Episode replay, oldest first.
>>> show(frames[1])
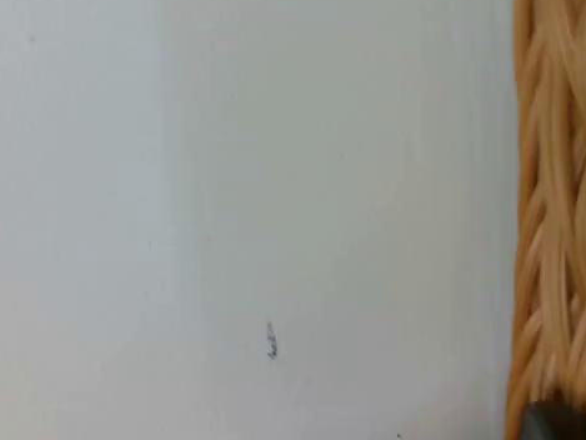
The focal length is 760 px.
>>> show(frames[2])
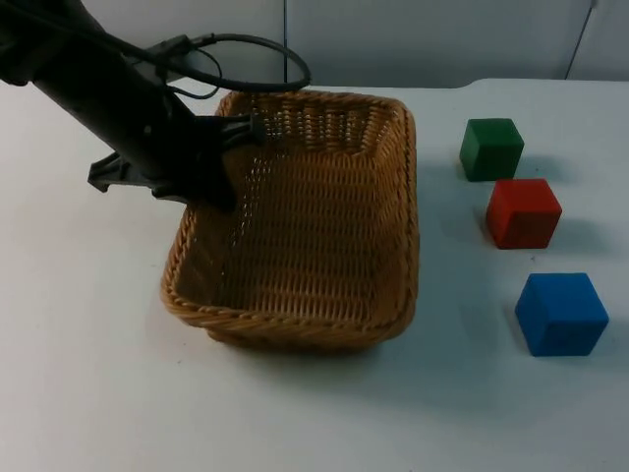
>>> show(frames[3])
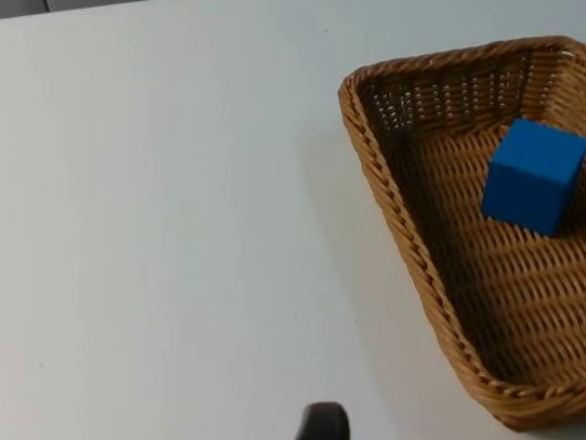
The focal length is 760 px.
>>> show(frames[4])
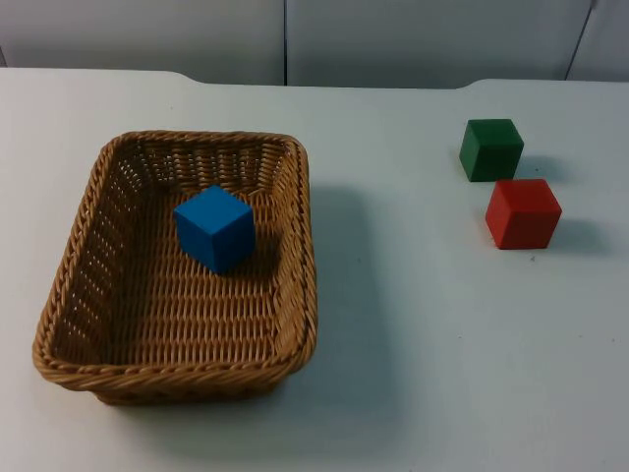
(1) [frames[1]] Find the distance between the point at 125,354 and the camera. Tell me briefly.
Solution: Looks like 5 inches.
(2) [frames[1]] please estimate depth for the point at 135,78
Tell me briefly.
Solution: Roughly 5 inches.
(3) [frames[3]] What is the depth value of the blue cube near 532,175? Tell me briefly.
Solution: Close to 19 inches.
